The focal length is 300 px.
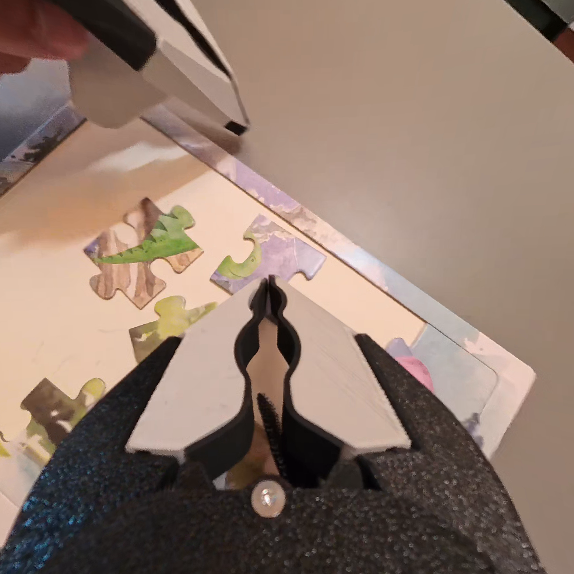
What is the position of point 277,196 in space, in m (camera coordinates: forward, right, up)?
(0.175, -0.006, 0.051)

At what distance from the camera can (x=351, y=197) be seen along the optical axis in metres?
0.178

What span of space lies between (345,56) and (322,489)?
0.242m

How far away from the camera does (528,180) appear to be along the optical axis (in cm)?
18.9

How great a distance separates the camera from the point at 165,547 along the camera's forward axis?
0.137ft

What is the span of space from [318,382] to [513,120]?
0.727 feet

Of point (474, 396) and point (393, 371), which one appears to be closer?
point (393, 371)

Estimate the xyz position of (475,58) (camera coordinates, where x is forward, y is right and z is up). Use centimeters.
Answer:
(21.2, 12.2, 14.7)

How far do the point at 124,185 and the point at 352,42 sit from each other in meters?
0.173

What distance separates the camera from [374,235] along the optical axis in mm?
173

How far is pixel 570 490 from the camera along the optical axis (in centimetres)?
14.2

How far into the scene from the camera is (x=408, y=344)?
0.514 feet

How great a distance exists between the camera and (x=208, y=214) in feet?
0.555

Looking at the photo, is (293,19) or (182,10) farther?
(293,19)

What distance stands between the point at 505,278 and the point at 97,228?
22.7cm

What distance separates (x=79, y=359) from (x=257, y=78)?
0.640 feet

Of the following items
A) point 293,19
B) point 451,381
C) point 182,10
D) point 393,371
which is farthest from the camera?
point 293,19

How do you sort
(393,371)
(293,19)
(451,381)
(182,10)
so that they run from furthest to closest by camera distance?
1. (293,19)
2. (451,381)
3. (182,10)
4. (393,371)

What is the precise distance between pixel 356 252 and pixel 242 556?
0.486 feet

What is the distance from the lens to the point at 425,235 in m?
0.175

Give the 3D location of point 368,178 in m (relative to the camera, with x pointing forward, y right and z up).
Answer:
(0.182, 0.048, 0.063)

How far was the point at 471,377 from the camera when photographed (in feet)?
0.506
